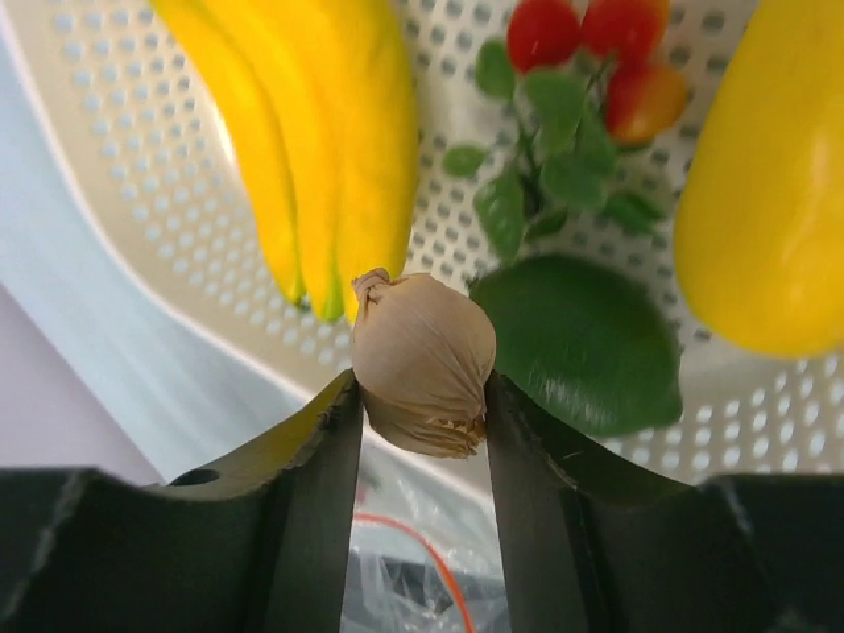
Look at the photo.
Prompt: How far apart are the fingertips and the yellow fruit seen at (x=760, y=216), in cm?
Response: Close to 9.8 cm.

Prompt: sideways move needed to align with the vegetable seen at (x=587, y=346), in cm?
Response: From here, 5.8 cm to the right.

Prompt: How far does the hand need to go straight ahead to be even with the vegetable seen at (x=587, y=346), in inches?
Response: The vegetable seen at (x=587, y=346): 0.9 in.

